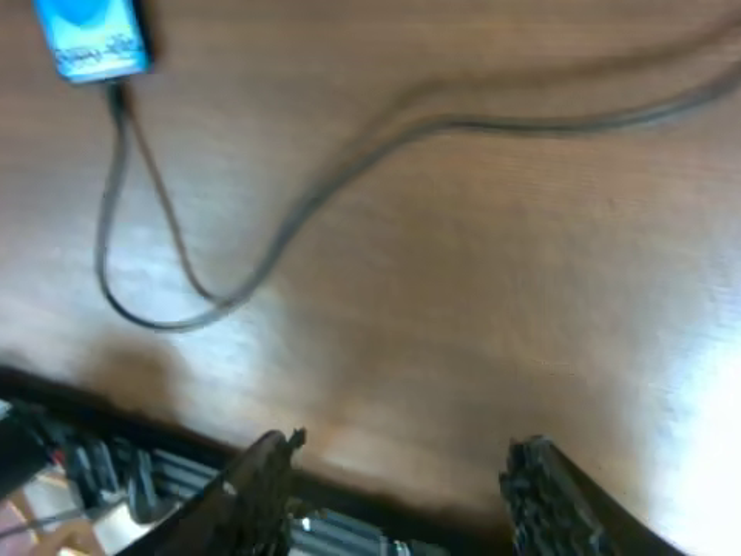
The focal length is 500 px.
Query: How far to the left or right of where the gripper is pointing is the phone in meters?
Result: 0.174 to the left
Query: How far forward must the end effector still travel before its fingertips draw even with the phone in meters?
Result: 0.241
